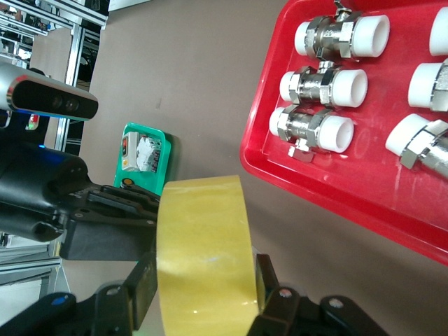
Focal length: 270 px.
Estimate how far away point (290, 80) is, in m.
0.348
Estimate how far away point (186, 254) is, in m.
0.136
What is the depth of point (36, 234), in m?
0.217
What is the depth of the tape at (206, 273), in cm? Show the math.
Actual size: about 4.7 cm
Edge pixels: (157, 262), (251, 254)
Size in the image = sqrt((251 - 157)^2 + (262 - 254)^2) = 94 px
Depth = focal length * actual size / size in the image = 270 * 4.7 / 94 = 13.5 cm
